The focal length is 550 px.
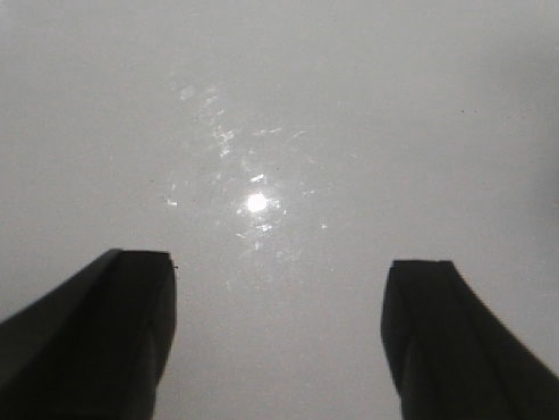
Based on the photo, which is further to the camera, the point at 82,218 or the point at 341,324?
the point at 82,218

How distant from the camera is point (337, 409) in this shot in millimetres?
317

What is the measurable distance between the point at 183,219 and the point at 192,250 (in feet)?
0.080

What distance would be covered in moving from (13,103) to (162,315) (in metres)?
0.403

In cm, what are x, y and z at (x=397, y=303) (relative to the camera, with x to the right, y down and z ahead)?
(2.1, 1.7, 10.3)

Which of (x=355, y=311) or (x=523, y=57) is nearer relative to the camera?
(x=355, y=311)

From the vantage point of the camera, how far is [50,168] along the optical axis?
40.8 cm

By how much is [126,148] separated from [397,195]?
0.660 ft

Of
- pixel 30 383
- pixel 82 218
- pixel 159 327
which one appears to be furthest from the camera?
pixel 82 218

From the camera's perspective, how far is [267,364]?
331 mm

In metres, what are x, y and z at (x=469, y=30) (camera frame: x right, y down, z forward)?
(0.159, -0.150, 0.455)

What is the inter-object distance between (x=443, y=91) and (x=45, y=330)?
39.2cm

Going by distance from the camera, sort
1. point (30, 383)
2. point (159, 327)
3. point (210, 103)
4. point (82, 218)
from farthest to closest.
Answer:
point (210, 103) > point (82, 218) > point (159, 327) > point (30, 383)

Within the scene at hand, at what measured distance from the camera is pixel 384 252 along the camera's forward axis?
36.1 cm

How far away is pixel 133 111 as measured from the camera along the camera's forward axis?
16.97 inches

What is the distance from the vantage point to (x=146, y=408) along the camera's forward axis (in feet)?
0.303

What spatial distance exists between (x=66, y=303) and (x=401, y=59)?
0.401 m

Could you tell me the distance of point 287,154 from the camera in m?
0.403

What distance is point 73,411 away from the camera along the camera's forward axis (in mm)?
77

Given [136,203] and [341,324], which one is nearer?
[341,324]

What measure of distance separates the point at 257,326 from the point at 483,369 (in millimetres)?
267

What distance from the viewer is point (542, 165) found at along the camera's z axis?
1.268ft

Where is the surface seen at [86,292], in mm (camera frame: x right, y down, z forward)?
(-32, 14, 95)
